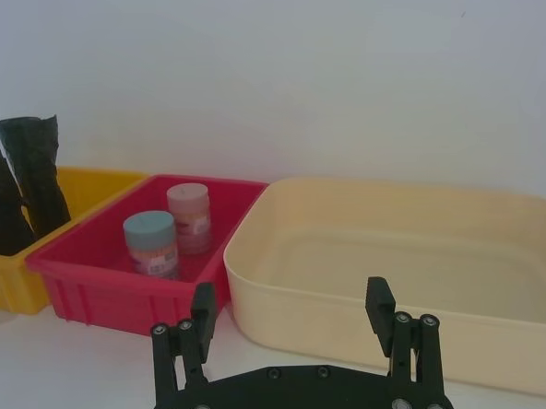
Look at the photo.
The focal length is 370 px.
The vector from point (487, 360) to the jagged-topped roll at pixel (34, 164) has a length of 51.4 cm.
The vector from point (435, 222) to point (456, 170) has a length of 7.7 cm.
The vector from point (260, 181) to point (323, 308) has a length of 30.8 cm.
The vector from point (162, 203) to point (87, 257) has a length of 15.6 cm.
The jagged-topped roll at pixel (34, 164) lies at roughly 44.4 cm from the camera.
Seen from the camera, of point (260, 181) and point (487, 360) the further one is point (260, 181).
